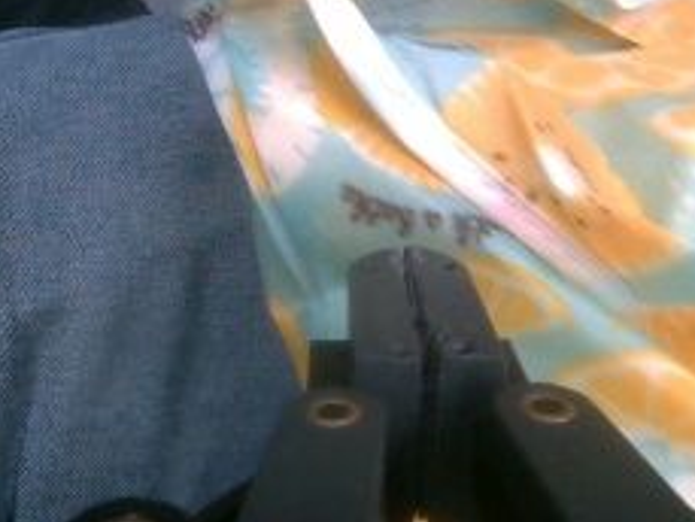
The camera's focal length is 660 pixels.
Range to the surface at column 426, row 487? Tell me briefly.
0.081 m from the camera.

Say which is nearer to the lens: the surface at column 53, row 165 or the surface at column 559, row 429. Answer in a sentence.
Pretty sure it's the surface at column 559, row 429.

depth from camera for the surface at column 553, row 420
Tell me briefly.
Looks like 0.069 m.

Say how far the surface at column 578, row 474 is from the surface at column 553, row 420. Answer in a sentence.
That's roughly 0.009 m.

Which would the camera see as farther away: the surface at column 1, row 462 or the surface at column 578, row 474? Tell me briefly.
Looks like the surface at column 1, row 462.

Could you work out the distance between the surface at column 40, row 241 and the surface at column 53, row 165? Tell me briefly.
Approximately 0.021 m.

